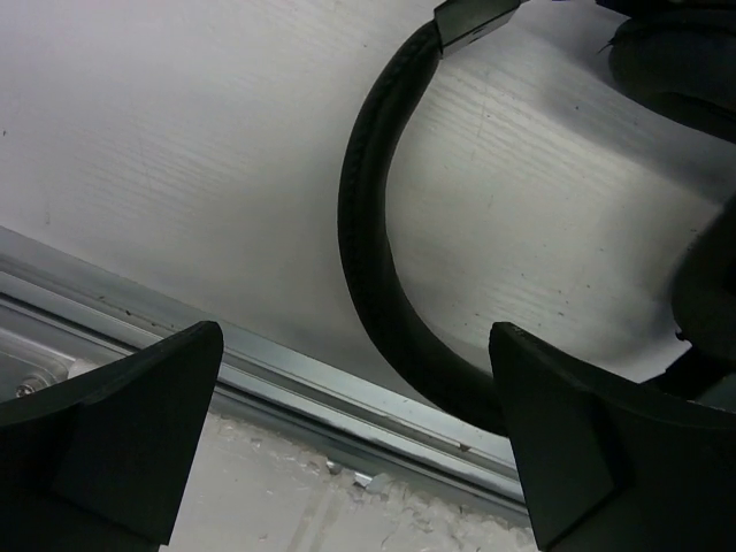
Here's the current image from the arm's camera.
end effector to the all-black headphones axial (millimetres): 42
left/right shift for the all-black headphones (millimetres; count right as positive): +87
